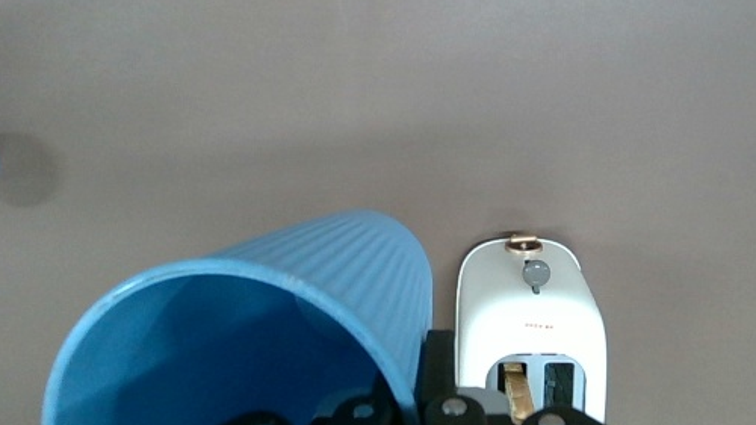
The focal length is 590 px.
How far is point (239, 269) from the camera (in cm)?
12.2
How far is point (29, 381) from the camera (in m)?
0.70
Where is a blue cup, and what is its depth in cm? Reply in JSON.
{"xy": [283, 322], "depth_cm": 20.9}
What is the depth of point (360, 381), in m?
0.21
